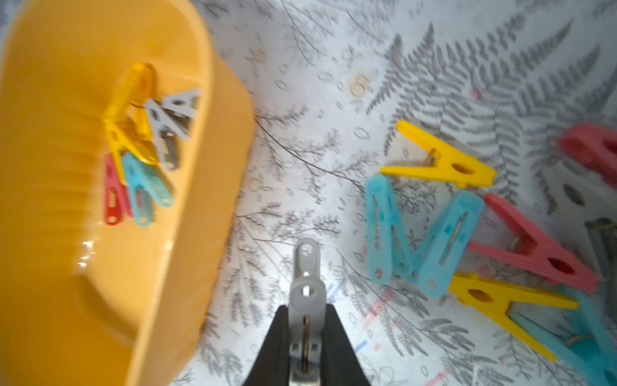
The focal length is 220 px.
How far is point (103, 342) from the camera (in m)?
0.182
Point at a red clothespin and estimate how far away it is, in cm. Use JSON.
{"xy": [536, 253], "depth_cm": 10.5}
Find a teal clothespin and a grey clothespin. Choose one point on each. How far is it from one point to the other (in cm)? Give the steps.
Teal clothespin: pixel (144, 182), depth ≈ 16.8 cm
Grey clothespin: pixel (309, 351), depth ≈ 7.7 cm
Difference in the image plane ≈ 13.9 cm
Depth difference = 16.8 − 7.7 = 9.1 cm
Straight-line distance = √(difference in the image plane² + depth difference²) = √(13.9² + 9.1²) = 16.6 cm
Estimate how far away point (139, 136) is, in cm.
18.1
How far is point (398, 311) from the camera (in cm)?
13.1
